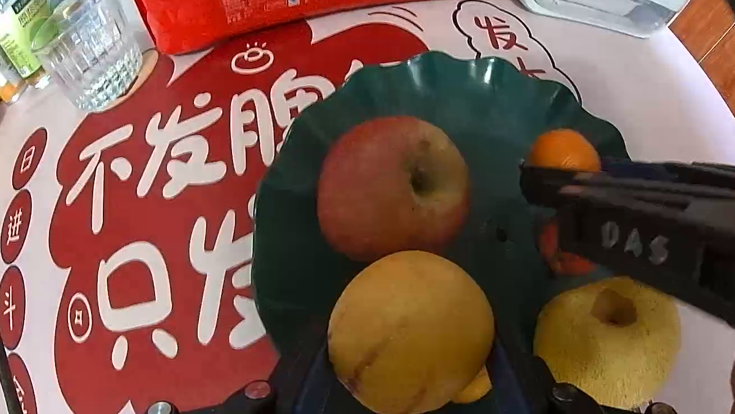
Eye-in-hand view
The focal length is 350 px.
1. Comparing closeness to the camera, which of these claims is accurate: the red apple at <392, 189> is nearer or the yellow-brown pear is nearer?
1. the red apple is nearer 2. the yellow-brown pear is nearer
2.
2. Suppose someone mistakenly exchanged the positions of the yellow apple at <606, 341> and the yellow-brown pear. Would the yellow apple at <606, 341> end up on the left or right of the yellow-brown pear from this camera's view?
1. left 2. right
1.
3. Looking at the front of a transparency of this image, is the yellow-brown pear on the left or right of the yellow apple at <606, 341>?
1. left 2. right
1.
